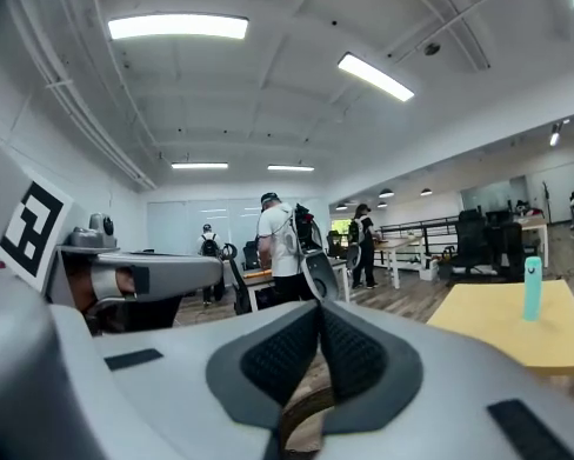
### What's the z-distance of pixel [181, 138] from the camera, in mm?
Estimated at 3767mm.

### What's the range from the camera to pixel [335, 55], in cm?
That's 189.9cm.

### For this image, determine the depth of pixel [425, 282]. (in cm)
Maybe 245.0cm.

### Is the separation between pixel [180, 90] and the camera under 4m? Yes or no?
Yes.

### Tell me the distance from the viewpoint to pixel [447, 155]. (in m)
It's roughly 2.186m from the lens.

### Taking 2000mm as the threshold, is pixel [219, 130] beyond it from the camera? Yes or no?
Yes.

